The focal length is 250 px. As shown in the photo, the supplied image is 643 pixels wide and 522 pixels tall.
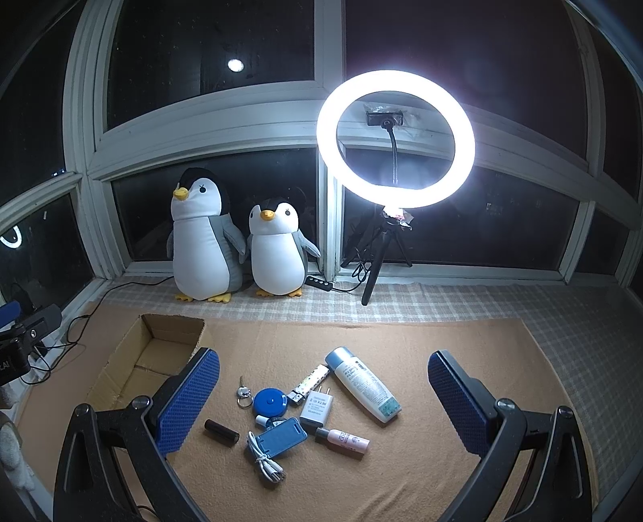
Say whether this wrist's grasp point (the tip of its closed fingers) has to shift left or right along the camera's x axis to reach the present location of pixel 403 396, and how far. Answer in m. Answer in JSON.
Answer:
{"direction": "right", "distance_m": 0.124}

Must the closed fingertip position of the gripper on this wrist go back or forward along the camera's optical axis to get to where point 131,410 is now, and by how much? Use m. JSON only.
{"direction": "back", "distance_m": 0.073}

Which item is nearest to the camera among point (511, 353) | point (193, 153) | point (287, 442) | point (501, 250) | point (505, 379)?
point (287, 442)

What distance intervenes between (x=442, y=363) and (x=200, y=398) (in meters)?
0.102

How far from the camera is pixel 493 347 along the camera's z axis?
40.7 cm

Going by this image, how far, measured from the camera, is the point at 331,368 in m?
0.393

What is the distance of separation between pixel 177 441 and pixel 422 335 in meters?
0.462

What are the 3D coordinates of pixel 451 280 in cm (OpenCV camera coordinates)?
(35.4, 0.1, 61.8)

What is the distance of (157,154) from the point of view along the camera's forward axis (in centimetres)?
43.2

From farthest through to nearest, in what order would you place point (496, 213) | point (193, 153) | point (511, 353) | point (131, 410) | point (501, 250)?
1. point (501, 250)
2. point (496, 213)
3. point (193, 153)
4. point (511, 353)
5. point (131, 410)

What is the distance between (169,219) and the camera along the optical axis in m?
0.592

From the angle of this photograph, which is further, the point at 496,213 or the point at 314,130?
the point at 496,213

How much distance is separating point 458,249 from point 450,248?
0.027 m

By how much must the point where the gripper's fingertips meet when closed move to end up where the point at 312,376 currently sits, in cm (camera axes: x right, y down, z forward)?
(-1.7, 11.6, 24.1)

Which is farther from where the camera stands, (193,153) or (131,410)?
(193,153)

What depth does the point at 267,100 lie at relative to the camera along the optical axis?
0.385 m

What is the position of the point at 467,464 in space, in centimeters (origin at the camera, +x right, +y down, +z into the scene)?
(20.1, 25.7, 22.9)

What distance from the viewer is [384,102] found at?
37.7cm

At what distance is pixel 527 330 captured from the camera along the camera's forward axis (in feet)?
1.419

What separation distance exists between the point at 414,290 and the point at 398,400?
1.016 ft

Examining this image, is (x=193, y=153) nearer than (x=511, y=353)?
No

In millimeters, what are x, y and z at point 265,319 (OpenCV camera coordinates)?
(-117, 82, 497)

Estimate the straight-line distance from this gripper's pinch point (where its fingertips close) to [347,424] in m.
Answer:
0.247

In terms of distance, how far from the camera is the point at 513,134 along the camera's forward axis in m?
0.378

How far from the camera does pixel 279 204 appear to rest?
1.559 feet

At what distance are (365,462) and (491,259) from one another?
661mm

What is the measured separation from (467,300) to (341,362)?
385 millimetres
